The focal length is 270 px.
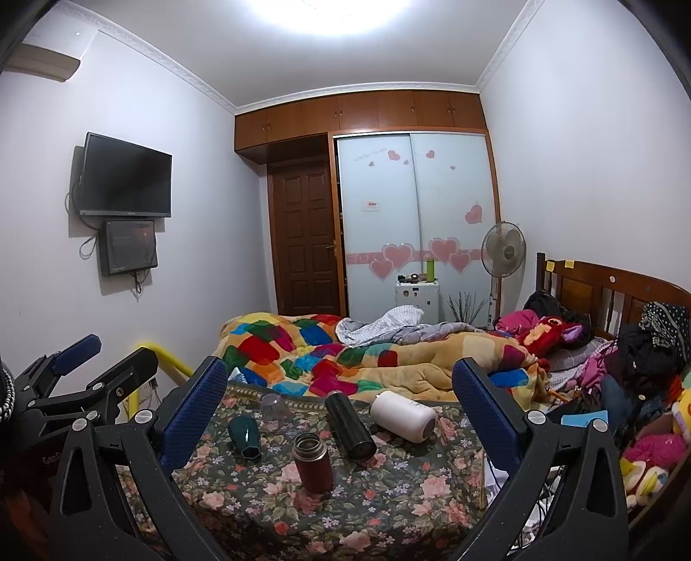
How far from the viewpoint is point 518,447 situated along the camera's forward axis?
6.1 cm

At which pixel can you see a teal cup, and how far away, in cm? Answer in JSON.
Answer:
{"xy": [244, 436], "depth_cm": 46.2}

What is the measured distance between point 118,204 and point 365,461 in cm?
151.7

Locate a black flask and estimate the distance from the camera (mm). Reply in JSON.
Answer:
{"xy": [349, 425], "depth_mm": 483}

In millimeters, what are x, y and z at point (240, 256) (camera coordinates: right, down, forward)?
(-956, -284, 2539)

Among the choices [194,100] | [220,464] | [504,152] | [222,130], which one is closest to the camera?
[220,464]

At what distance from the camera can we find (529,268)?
5.290 ft

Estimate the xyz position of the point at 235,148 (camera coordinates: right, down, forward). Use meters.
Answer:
(-1.036, -1.400, 2.330)

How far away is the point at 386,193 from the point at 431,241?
0.581 meters

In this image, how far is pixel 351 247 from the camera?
237.5 centimetres

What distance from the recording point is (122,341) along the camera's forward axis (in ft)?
3.518

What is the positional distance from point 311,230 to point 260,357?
219.6cm

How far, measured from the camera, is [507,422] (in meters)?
0.071

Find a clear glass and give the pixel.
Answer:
(274,408)

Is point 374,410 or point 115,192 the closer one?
point 374,410

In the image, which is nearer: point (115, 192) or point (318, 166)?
point (115, 192)

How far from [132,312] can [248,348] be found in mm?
813

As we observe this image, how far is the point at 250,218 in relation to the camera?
9.036 ft

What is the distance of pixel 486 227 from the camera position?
2111 millimetres

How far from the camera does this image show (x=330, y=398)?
1.919 feet

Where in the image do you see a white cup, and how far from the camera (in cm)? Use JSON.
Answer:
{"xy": [404, 414], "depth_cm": 47.4}
